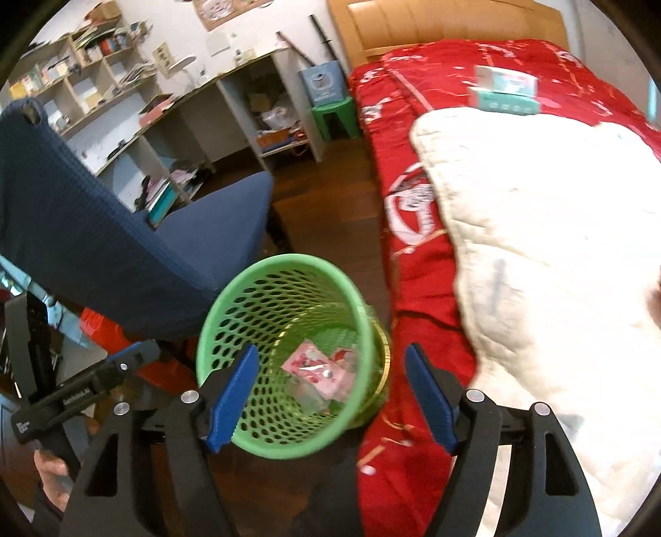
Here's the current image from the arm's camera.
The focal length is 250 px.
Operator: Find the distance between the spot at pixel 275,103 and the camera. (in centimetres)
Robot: 128.0 centimetres.
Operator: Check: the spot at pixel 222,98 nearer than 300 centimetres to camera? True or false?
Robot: True.
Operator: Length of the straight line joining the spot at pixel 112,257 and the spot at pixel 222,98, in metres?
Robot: 1.897 metres.
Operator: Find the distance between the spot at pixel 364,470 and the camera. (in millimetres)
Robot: 190 millimetres.
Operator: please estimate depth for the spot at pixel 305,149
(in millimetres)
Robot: 1361 millimetres.
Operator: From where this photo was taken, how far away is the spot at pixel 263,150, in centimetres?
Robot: 140.7 centimetres.
